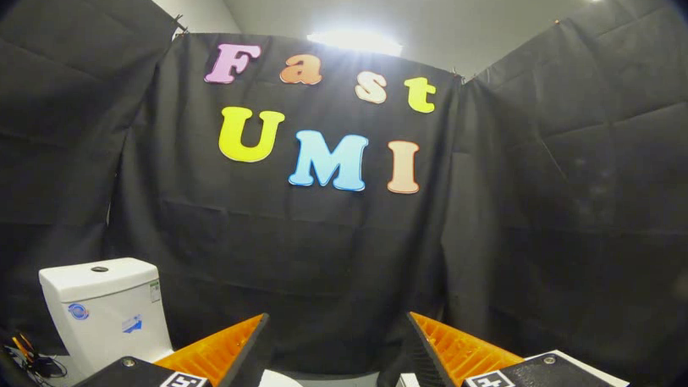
Query: Please tell me the depth of the black cloth wall @ x=321, y=268 as seen from the camera. [meters]
Result: 1.21 metres
Query: Looking at this photo, what's the depth of the spot at pixel x=304, y=291? [meters]
Result: 1.17 metres
Query: distance the spot at pixel x=416, y=69 and the black cloth wall @ x=321, y=268
[meters]
Result: 1.46 metres
Query: depth from camera for the spot at pixel x=405, y=146
[meters]
Result: 1.40 metres
Query: What distance is the spot at pixel x=534, y=216 from the camera at? [meters]
Result: 0.77 metres
Query: Note to self: check how much farther the spot at pixel x=416, y=69 is from the camera than the spot at pixel x=428, y=269. [meters]
Result: 0.36 metres
Query: Looking at this photo, what's the depth of the spot at pixel x=182, y=323? [meters]
Result: 1.04 metres
Query: What's the camera depth reading for the spot at pixel x=387, y=146? [meters]
Result: 1.39 metres
